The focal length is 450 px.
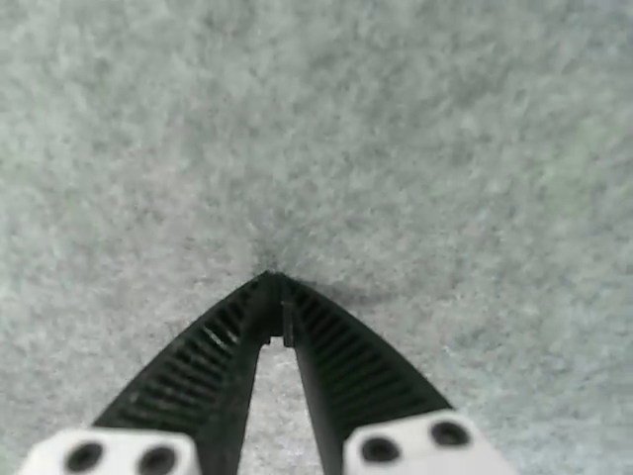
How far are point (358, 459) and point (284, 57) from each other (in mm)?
77

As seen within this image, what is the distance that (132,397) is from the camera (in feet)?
0.287

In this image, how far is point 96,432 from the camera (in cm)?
7.5

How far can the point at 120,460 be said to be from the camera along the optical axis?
0.230 ft

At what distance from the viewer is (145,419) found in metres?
0.083

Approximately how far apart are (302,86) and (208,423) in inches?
2.76

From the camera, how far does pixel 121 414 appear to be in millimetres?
84

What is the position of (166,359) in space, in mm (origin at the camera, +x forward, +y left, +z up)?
(96, 31, -27)

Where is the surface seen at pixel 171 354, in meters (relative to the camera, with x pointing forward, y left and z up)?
(0.098, 0.030, -0.027)

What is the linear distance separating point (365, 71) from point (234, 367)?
2.70 inches

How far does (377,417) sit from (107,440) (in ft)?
0.155

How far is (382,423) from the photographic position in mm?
83

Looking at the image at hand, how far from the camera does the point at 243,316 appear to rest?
11.1 centimetres

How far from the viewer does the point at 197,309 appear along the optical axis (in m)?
0.139

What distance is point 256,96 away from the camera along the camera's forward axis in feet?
0.326

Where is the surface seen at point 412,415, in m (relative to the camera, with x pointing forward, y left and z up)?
(0.086, -0.019, -0.035)
